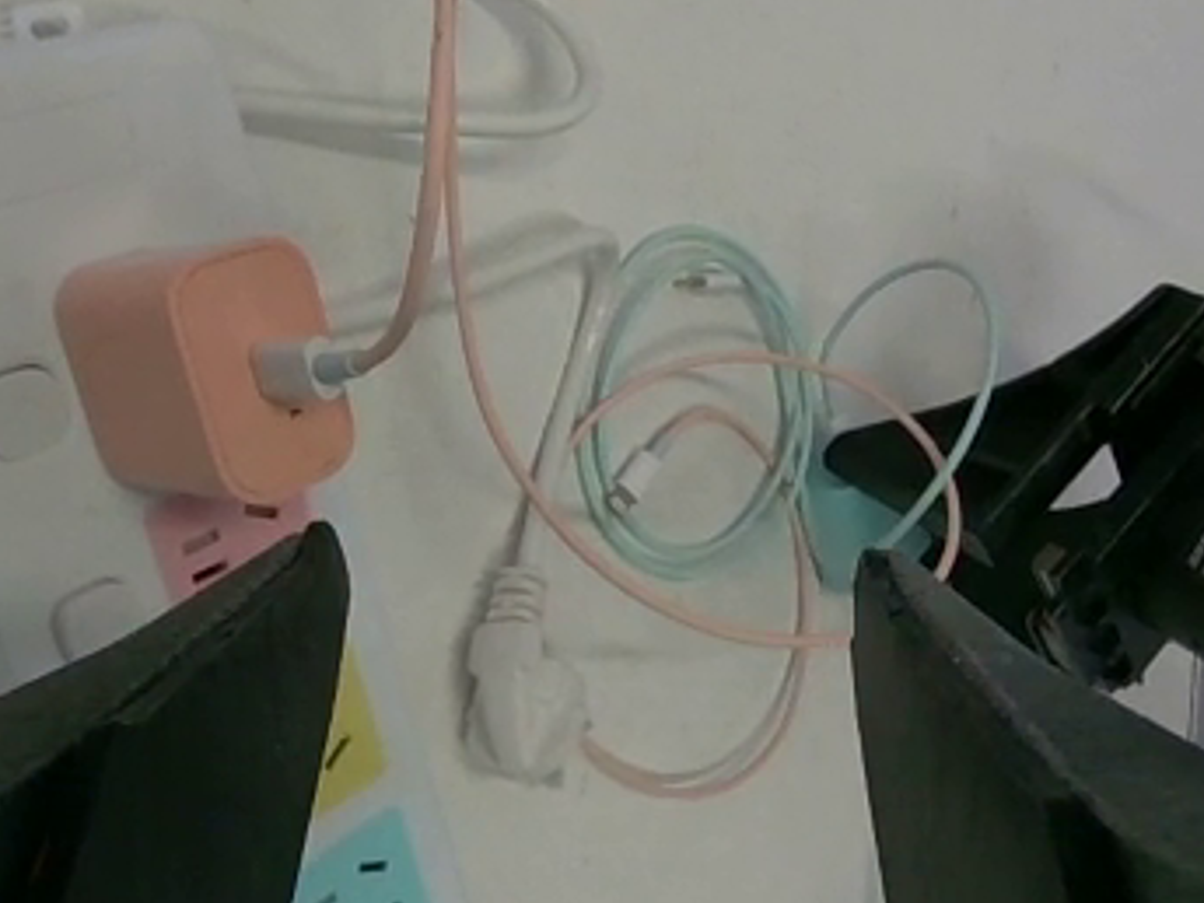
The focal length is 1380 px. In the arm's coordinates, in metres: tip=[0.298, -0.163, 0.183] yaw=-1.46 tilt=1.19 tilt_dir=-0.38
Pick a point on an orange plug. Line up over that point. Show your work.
Orange plug: pixel (201, 365)
Going straight down, the gripper lands at: (21, 542)
Gap right in the picture ~ 0.007 m
Gap up in the picture ~ 0.028 m
Picture right, in the arm's axes = (cos(yaw), sin(yaw)) = (cos(-1.46), sin(-1.46)) = (0.111, -0.994)
Picture up, in the arm's axes = (-sin(yaw), cos(yaw)) = (0.994, 0.111)
Move = gap right * picture right + gap up * picture up = 0.007 * (0.111, -0.994) + 0.028 * (0.994, 0.111) = (0.029, -0.004) m
Goal = tip + move = (0.298, -0.163) + (0.029, -0.004) = (0.327, -0.167) m
Distance to move = sqrt(0.029**2 + (-0.004)**2) = 0.029 m
Lined up before moving (within 0.02 m)? 0.029 >= 0.02, so no
